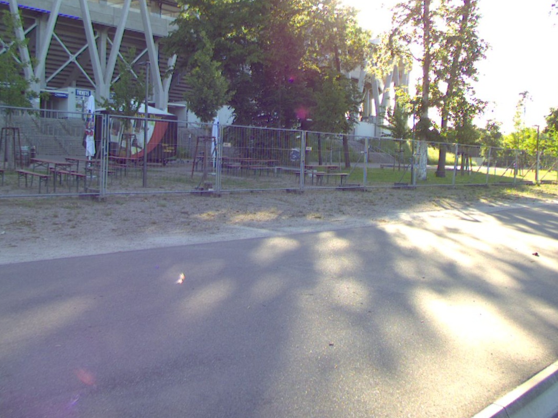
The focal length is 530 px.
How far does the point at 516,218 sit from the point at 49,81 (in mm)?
71117

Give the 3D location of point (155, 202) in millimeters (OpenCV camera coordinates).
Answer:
(-2857, -126, 11953)

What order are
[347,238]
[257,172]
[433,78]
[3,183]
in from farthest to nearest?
[433,78]
[257,172]
[3,183]
[347,238]

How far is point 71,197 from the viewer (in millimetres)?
11471

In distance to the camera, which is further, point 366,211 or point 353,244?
point 366,211

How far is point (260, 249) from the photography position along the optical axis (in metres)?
7.41

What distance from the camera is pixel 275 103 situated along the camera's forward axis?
105 feet

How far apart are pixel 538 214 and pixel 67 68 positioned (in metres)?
68.3

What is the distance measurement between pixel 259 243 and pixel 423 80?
82.9 feet

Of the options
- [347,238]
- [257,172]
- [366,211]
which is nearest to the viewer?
[347,238]

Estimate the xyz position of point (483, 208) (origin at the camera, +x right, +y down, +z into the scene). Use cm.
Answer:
(569, -6, 1563)

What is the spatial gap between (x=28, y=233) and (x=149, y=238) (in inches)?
69.5

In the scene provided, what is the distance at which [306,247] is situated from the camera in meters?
7.71

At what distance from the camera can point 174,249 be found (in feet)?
23.2

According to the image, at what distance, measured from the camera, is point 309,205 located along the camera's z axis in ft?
45.5

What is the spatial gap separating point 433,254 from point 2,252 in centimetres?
585

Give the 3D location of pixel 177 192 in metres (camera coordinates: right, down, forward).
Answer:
(-2.91, -0.45, 14.87)

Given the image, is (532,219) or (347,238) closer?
(347,238)

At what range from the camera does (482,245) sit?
9105mm

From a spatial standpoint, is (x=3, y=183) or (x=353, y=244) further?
(x=3, y=183)

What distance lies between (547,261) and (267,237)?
4.00 m

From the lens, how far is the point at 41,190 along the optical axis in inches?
512

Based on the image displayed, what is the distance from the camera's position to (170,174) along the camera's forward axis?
74.1 feet
